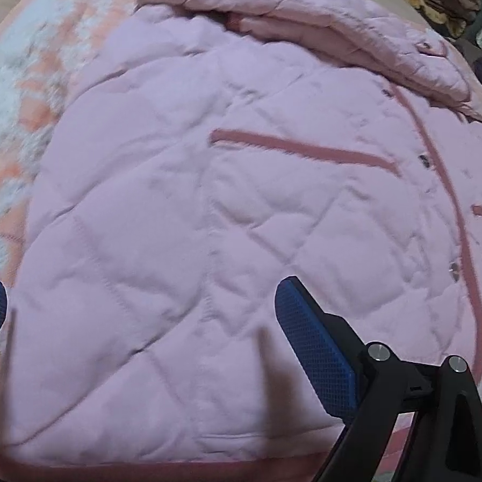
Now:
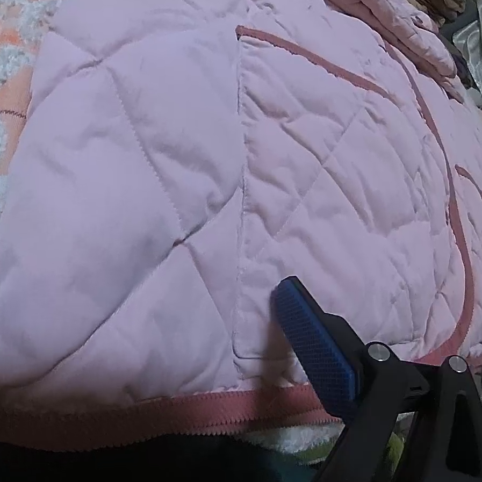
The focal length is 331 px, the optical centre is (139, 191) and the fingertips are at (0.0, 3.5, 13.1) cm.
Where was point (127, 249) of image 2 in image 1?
[83, 361]
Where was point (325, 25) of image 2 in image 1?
[316, 93]
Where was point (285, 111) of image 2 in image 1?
[251, 217]
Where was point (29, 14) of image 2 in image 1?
[28, 147]
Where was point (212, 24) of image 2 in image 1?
[184, 139]
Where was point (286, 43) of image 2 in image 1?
[261, 138]
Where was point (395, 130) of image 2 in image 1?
[381, 203]
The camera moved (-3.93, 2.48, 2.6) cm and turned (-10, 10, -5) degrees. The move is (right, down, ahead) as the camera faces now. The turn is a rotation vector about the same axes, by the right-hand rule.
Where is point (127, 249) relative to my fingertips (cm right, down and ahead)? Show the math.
Match in image 1: (83, 361)
Lens distortion: significant, but it mostly cancels in the depth
Without the rotation = (83, 361) rotated by (10, -10, 5) degrees = (15, 292)
Shift in x = 15 - 127 = -112 px
Pixels from centre = 15 - 139 = -124 px
Depth = (focal length × move right - pixels from centre × move ahead) / shift = (331 × (-3.93) - (-124) × 2.6) / (-112) = (-1300.83 - (-322.4)) / (-112) = -978.43 / (-112) = 8.7 cm
Right of the camera = (x - centre x) × depth / focal length = (127 - 139) × 8.7 / 331 = -0.3 cm
Down from the camera = (y - centre y) × depth / focal length = (249 - 191) × 8.7 / 331 = 1.5 cm
From the fingertips = (right, down, depth) - fingertips = (-0.3, 1.5, 8.7) - (0.0, 3.5, 13.1) = (-0.3, -2.0, -4.4) cm
Between the fingers? no
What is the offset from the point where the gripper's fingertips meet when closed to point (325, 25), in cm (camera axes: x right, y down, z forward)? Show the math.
Match in image 1: (316, 93)
Lens distortion: too large to triangulate
Depth by eye ≈ 20.8 cm
Right of the camera ≈ 14.8 cm
Down from the camera ≈ -13.2 cm
From the fingertips = (right, down, depth) - fingertips = (14.8, -13.2, 20.8) - (0.0, 3.5, 13.1) = (14.8, -16.7, 7.7) cm
Between the fingers? no
